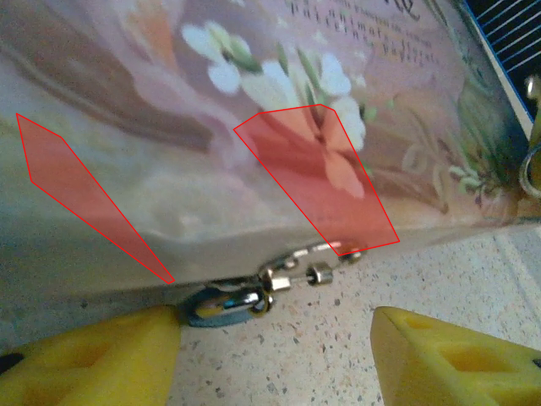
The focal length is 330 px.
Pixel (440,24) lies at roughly 12 cm from the camera.
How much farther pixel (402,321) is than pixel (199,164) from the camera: 4 cm.
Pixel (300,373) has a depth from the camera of 13 cm.
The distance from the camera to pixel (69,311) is 10 cm.
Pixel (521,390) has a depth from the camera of 6 cm.
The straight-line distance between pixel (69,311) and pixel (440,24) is 16 cm.
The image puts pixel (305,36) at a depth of 6 cm.
